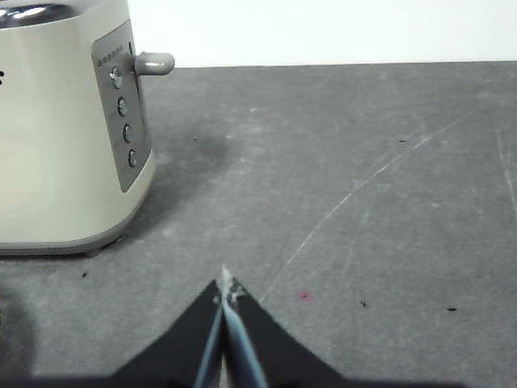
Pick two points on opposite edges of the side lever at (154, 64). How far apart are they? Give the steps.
Real size ≈ 3.1 cm
Edges: (134, 64), (175, 64)
Apparent size = 175 - 134 = 41 px
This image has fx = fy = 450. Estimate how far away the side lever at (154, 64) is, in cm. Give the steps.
Depth = focal length * real size / apparent size = 450 * 3.1 / 41 = 34.0 cm
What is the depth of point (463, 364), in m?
0.250
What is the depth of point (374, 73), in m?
0.677
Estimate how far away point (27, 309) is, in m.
0.307
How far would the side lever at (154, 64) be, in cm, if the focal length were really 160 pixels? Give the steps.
Depth = focal length * real size / apparent size = 160 * 3.1 / 41 = 12.1 cm
